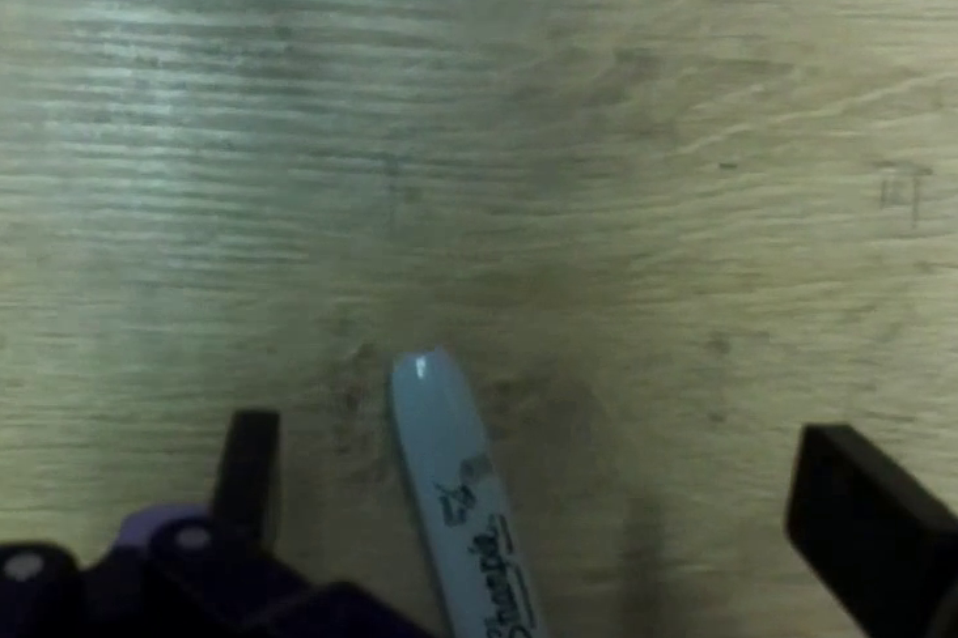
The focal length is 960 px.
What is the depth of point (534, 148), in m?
0.23
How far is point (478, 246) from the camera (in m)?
0.23
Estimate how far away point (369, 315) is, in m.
0.23
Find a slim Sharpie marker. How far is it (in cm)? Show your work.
Location: (469, 519)
Endpoints: (418, 523), (506, 497)
Size in pixels = √((506 - 418)² + (523 - 497)²) = 92 px
True size ≈ 2.1 cm
Depth = focal length × true size / size in pixels = 960 × 2.1 / 92 = 21.9 cm
